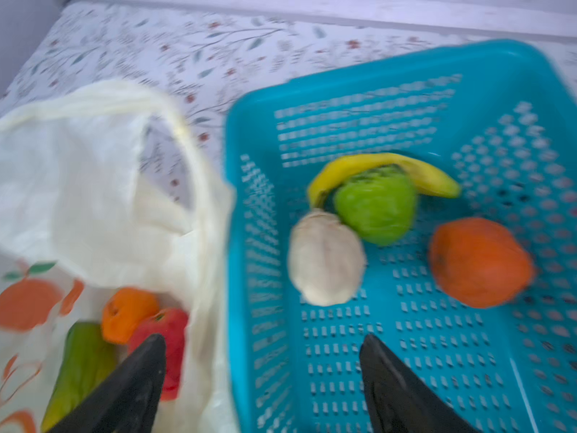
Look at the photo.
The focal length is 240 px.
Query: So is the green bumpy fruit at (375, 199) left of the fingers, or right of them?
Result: Right.
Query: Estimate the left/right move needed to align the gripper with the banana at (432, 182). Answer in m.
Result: Just about 0.174 m right.
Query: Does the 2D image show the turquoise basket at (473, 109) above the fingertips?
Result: Yes.
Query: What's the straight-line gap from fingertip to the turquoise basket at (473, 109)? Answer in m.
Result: 0.280 m away.
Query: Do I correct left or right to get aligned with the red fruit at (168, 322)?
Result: Left!
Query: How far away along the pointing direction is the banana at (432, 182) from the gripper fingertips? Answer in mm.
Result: Close to 167 mm.
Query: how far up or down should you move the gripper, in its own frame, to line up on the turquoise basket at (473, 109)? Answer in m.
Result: Shift 0.065 m up.
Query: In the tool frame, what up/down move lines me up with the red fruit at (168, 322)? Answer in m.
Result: Move 0.097 m down.
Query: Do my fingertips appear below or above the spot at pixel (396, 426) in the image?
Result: The fingertips appear above the spot at pixel (396, 426) in the image.
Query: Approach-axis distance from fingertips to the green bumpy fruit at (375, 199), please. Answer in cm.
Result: It's 13.2 cm.
